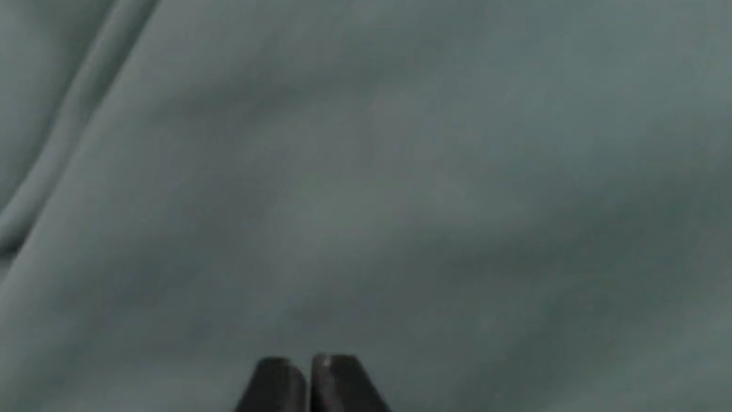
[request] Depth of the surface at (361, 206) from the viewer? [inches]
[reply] 6.0
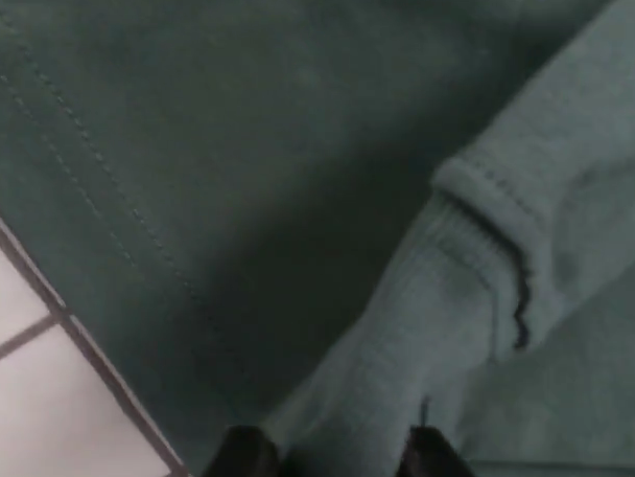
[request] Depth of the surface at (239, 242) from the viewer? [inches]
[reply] 6.7
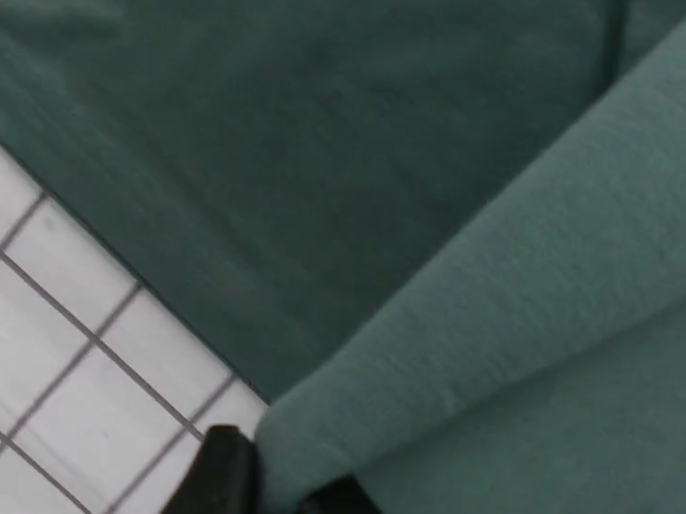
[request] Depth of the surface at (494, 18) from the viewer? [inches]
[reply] 8.8
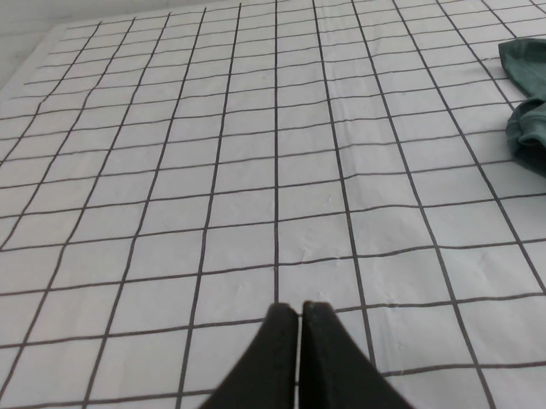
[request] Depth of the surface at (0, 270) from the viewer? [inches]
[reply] 13.5
